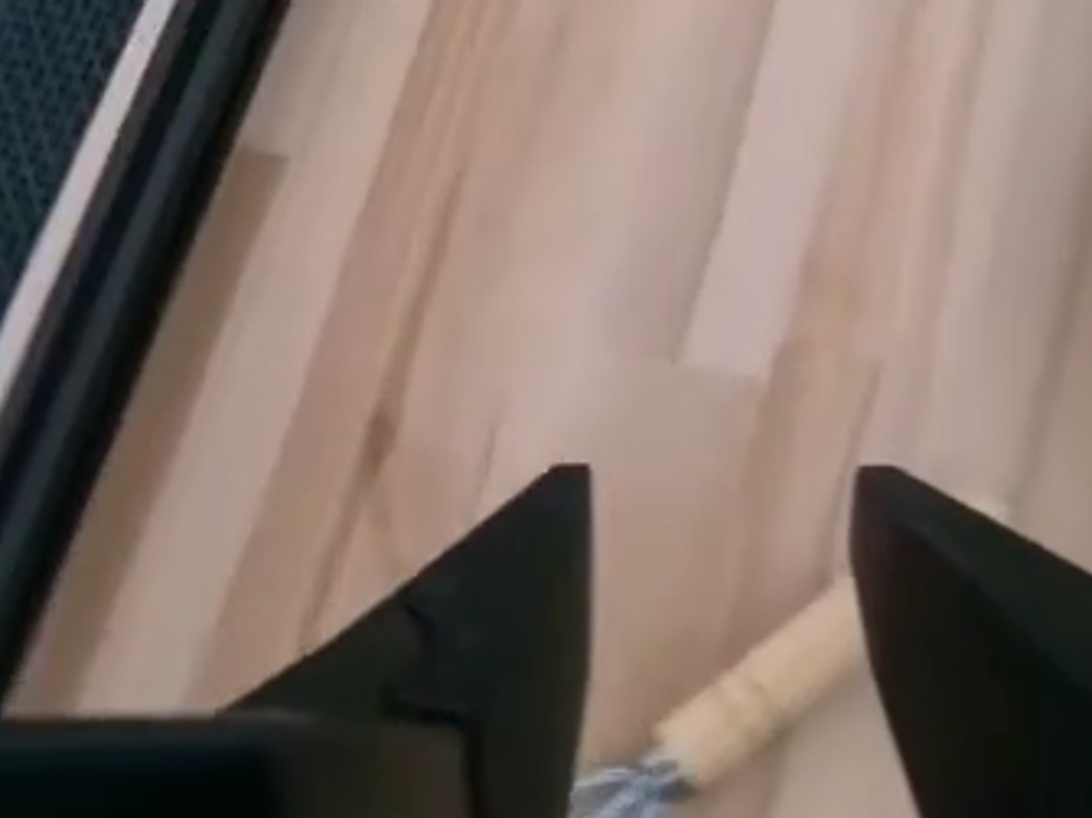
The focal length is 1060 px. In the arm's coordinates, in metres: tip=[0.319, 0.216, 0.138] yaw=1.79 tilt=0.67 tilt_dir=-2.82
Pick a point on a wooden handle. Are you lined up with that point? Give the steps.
Wooden handle: pixel (803, 659)
Spot straight below the gripper: (735, 611)
Offset right in the image ~ 0.015 m
Offset up in the image ~ -0.012 m
Image right, in the arm's axes = (cos(yaw), sin(yaw)) = (cos(1.79), sin(1.79)) = (-0.217, 0.976)
Image up, in the arm's axes = (-sin(yaw), cos(yaw)) = (-0.976, -0.217)
Move = offset right * image right + offset up * image up = 0.015 * (-0.217, 0.976) + (-0.012) * (-0.976, -0.217) = (0.008, 0.017) m
Target = tip + move = (0.319, 0.216) + (0.008, 0.017) = (0.327, 0.233) m
Length of the move = sqrt(0.008**2 + 0.017**2) = 0.019 m
Lined up (within 0.02 m)? 0.019 < 0.02, so yes
